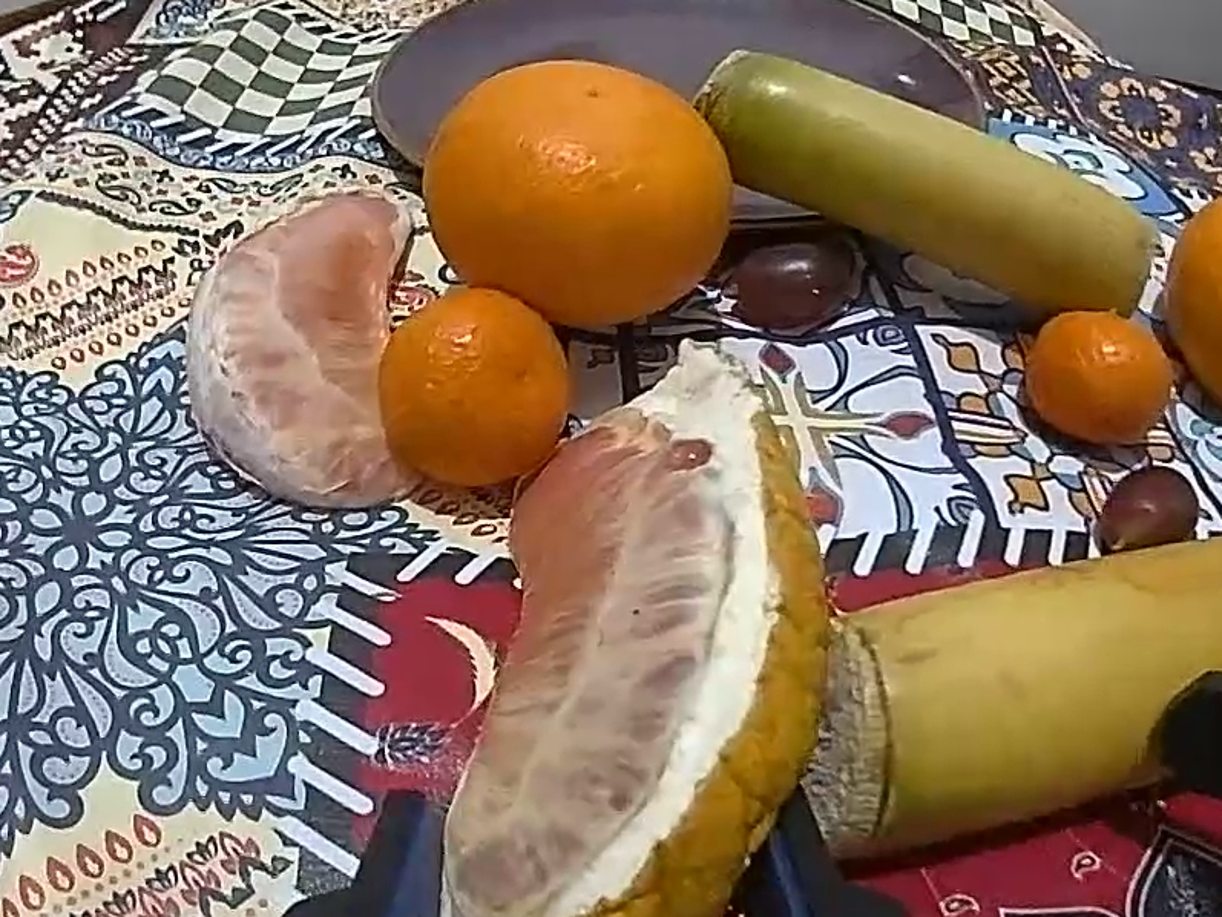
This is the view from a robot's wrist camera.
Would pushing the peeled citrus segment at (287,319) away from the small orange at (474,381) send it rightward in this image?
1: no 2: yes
1: no
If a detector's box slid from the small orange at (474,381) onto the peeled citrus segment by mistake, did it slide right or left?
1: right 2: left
2: left
